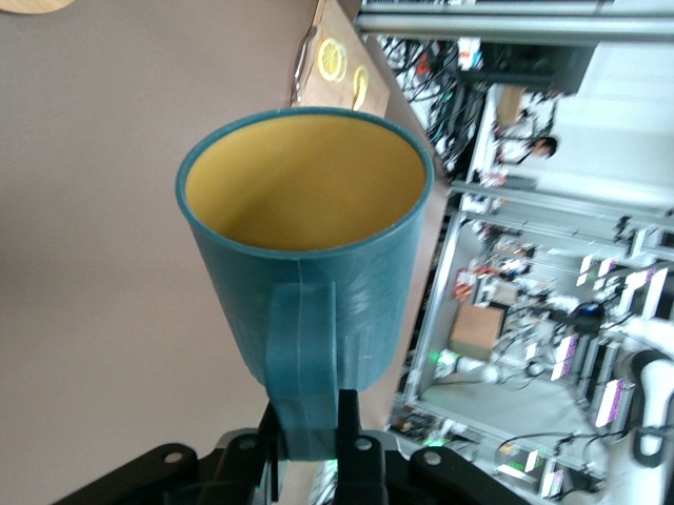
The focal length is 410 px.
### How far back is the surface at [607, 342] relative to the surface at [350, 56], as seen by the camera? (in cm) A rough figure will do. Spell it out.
thirty-three centimetres

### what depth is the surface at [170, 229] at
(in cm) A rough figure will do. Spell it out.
forty-six centimetres

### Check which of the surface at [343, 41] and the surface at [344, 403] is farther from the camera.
the surface at [343, 41]

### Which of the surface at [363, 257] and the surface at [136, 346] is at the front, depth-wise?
the surface at [363, 257]

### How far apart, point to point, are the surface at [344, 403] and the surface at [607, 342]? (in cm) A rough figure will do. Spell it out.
one hundred thirteen centimetres

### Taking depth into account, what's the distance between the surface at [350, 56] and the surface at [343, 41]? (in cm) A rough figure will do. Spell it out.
three centimetres

